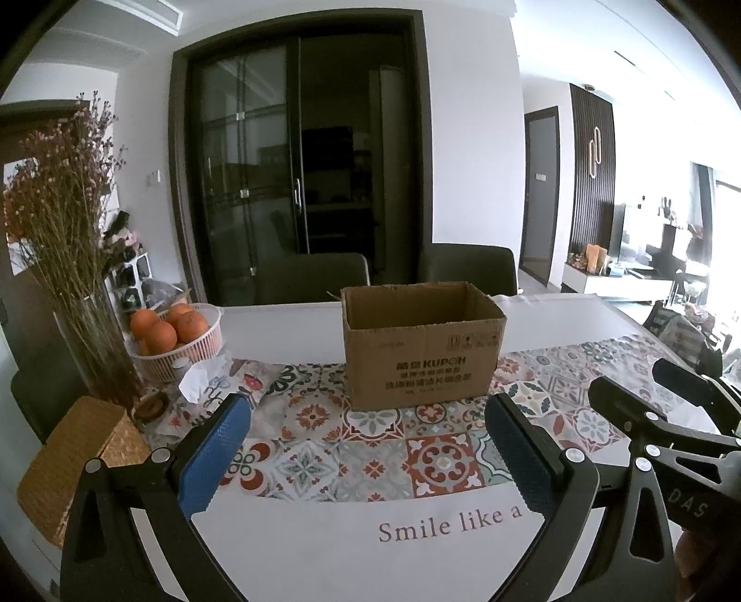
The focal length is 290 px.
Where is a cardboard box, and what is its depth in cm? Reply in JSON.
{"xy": [417, 343], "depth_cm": 37.1}
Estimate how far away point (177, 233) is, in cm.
145.9
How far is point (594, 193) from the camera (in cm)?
201.7
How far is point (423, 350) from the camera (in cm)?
37.8
